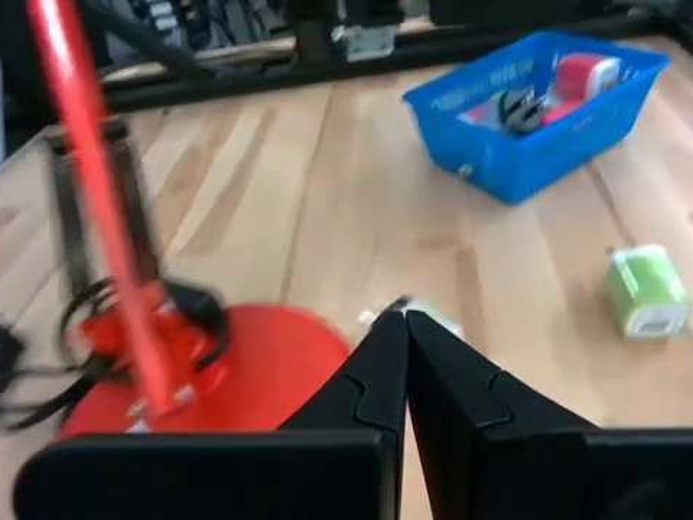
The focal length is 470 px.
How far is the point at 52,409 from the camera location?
0.843 ft

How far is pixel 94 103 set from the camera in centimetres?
20.1

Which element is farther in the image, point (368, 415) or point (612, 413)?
point (612, 413)

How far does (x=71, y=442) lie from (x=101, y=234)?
0.168 meters

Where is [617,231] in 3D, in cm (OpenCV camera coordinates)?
(16.8, -1.7, 28.2)

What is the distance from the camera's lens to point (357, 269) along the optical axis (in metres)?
0.303

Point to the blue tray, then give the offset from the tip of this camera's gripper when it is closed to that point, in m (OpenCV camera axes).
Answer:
(533, 110), offset (0.110, -0.118, 0.200)

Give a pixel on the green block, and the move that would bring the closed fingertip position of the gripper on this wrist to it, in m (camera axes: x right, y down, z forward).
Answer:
(644, 291), offset (0.124, -0.003, 0.105)

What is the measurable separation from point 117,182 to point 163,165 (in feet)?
0.966

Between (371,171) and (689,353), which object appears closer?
(689,353)

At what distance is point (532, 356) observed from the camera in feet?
0.764

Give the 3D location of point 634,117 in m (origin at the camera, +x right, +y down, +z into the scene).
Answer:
(0.211, -0.104, 0.331)

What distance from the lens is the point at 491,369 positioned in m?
0.074

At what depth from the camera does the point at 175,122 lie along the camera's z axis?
53.7 centimetres

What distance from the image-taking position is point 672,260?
25.8 centimetres

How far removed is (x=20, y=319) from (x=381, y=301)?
9.80 inches

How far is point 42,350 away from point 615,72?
0.430 m

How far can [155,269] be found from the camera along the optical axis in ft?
0.613

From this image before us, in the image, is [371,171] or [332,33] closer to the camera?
[371,171]
